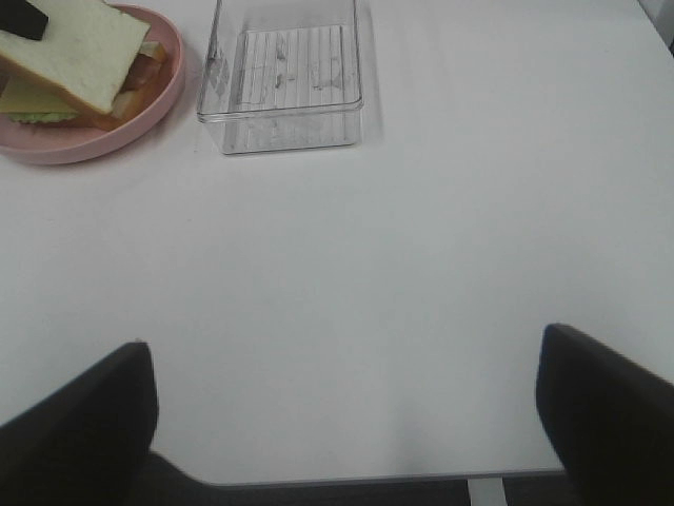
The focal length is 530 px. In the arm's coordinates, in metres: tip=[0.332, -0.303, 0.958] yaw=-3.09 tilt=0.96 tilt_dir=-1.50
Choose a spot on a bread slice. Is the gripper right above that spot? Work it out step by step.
Bread slice: pixel (85, 53)
Where the gripper would land: (337, 503)
Offset right in the picture ≈ -0.203 m
Offset up in the picture ≈ 0.330 m
Picture right, in the arm's axes = (cos(yaw), sin(yaw)) = (cos(-3.09), sin(-3.09)) = (-0.999, -0.052)
Picture up, in the arm's axes = (-sin(yaw), cos(yaw)) = (0.052, -0.999)
Move = offset right × picture right + offset up × picture up = -0.203 × (-0.999, -0.052) + 0.330 × (0.052, -0.999) = (0.220, -0.319) m
New position = tip + move = (0.332, -0.303) + (0.220, -0.319) = (0.552, -0.622) m
Distance to move = √(0.220² + (-0.319)²) = 0.388 m
Lined up (within 0.02 m)? 0.388 ≥ 0.02, so no
